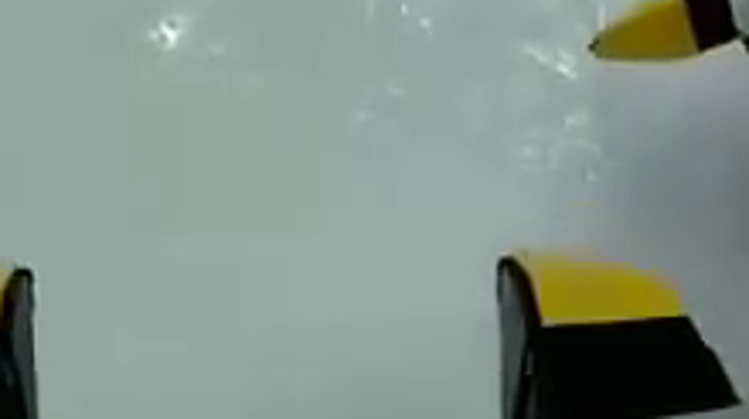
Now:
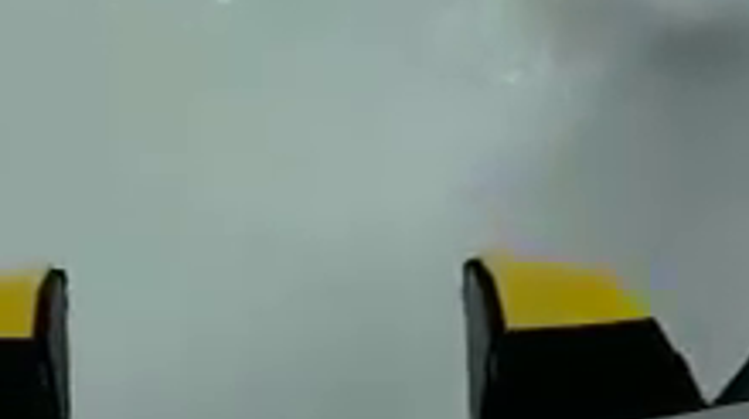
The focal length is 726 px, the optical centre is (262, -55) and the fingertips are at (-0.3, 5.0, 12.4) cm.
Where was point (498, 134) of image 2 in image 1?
[520, 207]
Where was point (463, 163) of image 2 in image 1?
[486, 232]
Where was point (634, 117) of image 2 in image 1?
[653, 192]
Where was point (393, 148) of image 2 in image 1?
[417, 217]
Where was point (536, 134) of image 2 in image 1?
[556, 208]
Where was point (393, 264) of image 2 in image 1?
[416, 323]
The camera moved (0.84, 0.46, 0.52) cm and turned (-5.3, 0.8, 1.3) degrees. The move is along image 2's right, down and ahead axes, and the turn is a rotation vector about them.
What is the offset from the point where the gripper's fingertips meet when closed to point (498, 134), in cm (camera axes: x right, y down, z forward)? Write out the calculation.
Match in image 1: (520, 207)
Lens distortion: too large to triangulate
Depth by eye ≈ 27.1 cm
Right of the camera ≈ 9.4 cm
Down from the camera ≈ 7.5 cm
From the fingertips = (right, down, depth) − fingertips = (9.4, 7.5, 27.1) − (-0.3, 5.0, 12.4) = (9.7, 2.5, 14.7) cm
Between the fingers? no
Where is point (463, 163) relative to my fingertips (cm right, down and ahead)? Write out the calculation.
Match in image 1: (486, 232)
Lens distortion: too large to triangulate
Depth by eye ≈ 25.7 cm
Right of the camera ≈ 7.6 cm
Down from the camera ≈ 8.2 cm
From the fingertips = (right, down, depth) − fingertips = (7.6, 8.2, 25.7) − (-0.3, 5.0, 12.4) = (7.9, 3.2, 13.3) cm
Between the fingers? no
